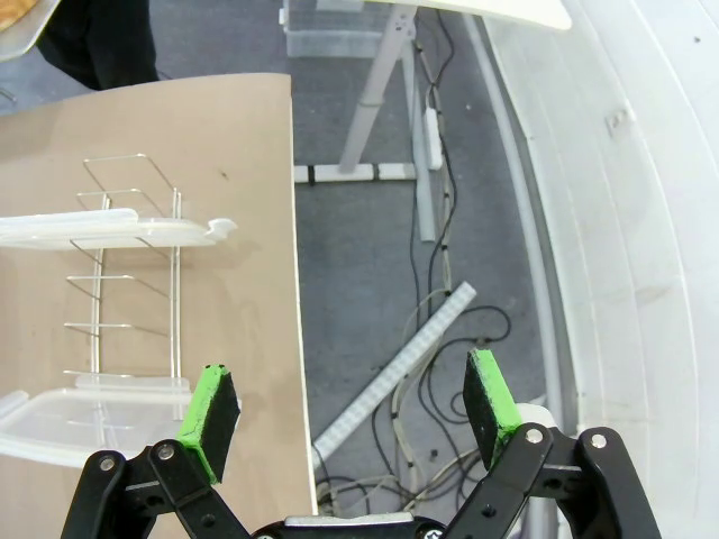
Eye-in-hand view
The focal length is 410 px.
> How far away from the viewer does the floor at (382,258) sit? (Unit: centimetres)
137.3 centimetres
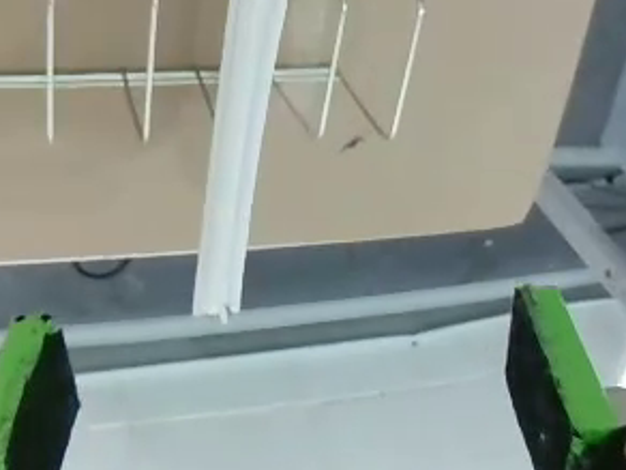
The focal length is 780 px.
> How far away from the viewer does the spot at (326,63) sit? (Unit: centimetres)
41.4 centimetres
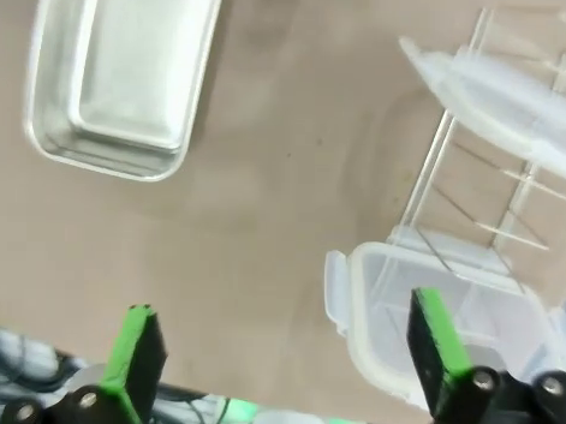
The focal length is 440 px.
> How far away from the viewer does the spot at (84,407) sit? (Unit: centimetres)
8.7 centimetres
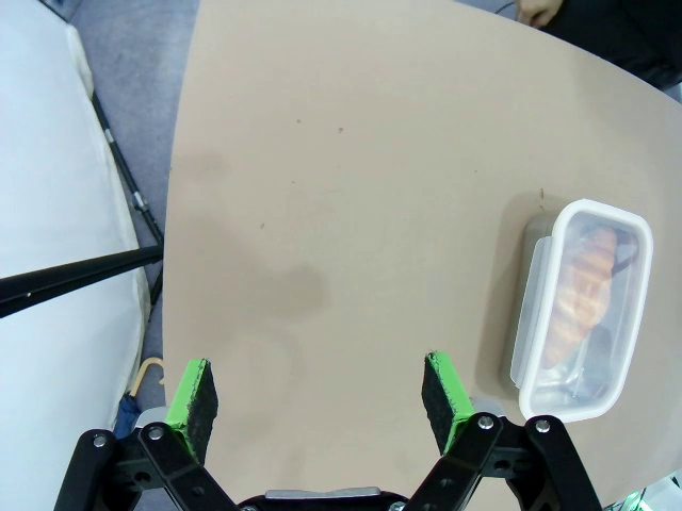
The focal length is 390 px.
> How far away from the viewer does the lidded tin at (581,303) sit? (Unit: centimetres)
30.9 centimetres
